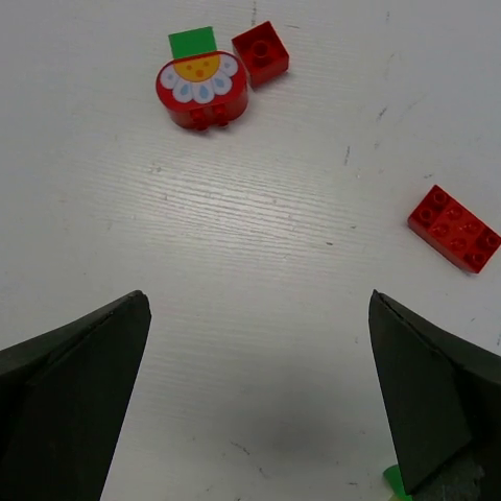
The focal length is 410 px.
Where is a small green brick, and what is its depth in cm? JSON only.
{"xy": [195, 42], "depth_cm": 28.5}
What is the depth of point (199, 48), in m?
0.28
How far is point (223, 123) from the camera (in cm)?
30.6
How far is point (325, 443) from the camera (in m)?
0.30
